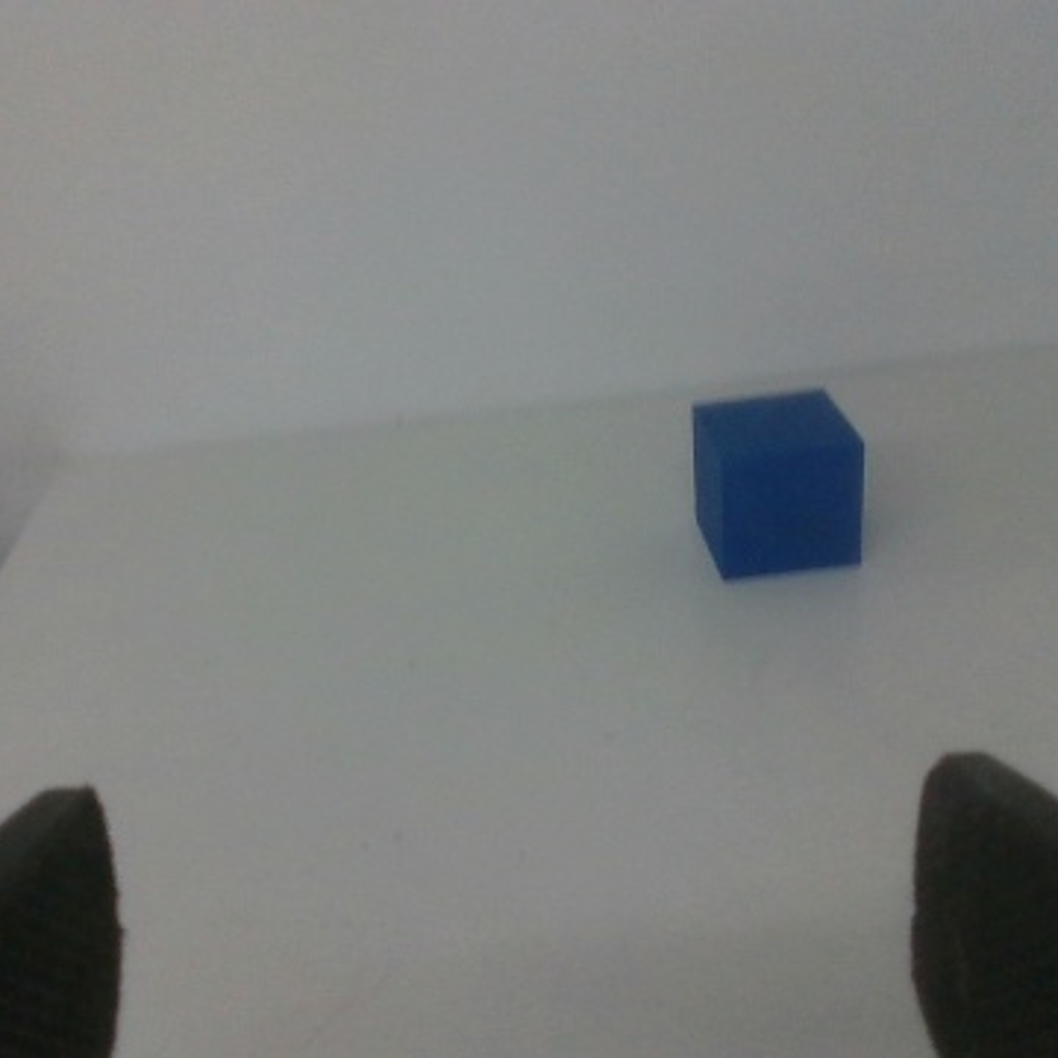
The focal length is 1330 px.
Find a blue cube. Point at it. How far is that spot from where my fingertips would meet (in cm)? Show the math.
Where the fingertips would meet: pixel (538, 855), depth ~ 11.9 cm
Blue cube: pixel (780, 454), depth ~ 46.3 cm
Forward = object depth - fingertip depth = 46.3 - 11.9 = 34.4 cm
Right of the fingertips ~ 9.5 cm
Down from the fingertips ~ -5.7 cm
Straight-line distance = sqrt(forward**2 + right**2 + down**2) = sqrt(34.4**2 + 9.5**2 + (-5.7)**2) = 36.1 cm
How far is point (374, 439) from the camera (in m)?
0.656
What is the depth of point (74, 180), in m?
0.599
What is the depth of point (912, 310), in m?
0.635
